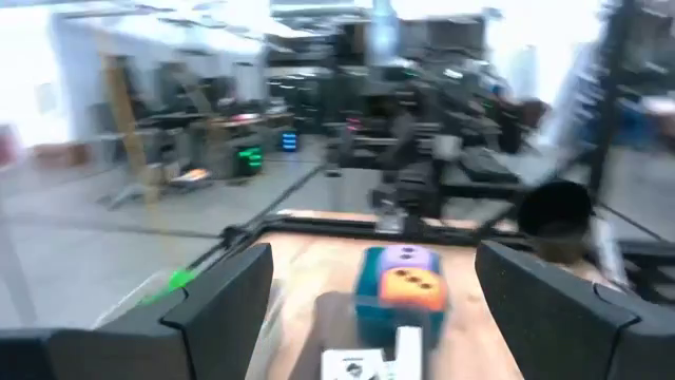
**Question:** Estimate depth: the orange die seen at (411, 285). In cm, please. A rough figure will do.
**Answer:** 45 cm

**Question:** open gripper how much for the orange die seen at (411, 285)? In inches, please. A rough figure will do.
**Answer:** 3 in

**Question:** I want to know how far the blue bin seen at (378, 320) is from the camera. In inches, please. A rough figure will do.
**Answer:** 17 in

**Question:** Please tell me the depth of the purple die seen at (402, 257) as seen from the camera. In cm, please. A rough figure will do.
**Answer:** 54 cm

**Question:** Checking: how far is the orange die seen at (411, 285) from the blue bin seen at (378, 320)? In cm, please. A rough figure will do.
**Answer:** 6 cm

